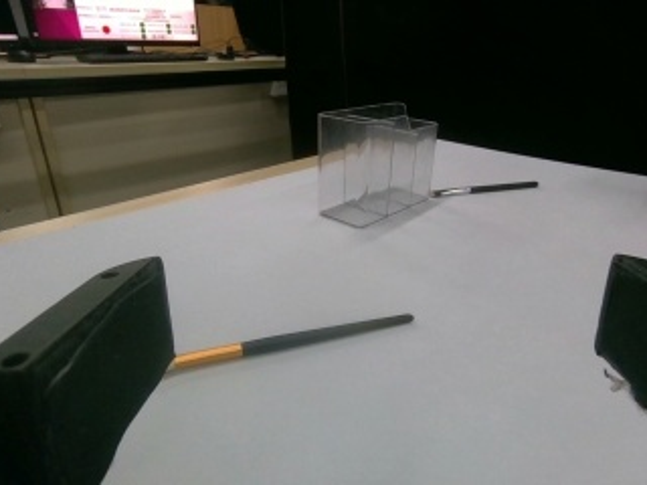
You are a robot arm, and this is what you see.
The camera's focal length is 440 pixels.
Operator: What's the z-distance of the silver ferrule from the camera, in millimeters? Number only.
Robot: 510
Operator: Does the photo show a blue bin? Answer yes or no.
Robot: No
Operator: Give the pixel coordinates of the orange ferrule.
Robot: (211, 356)
Operator: Checking: how far is the monitor @ (114, 21) from my camera right now, in millimeters? Number only.
Robot: 1672
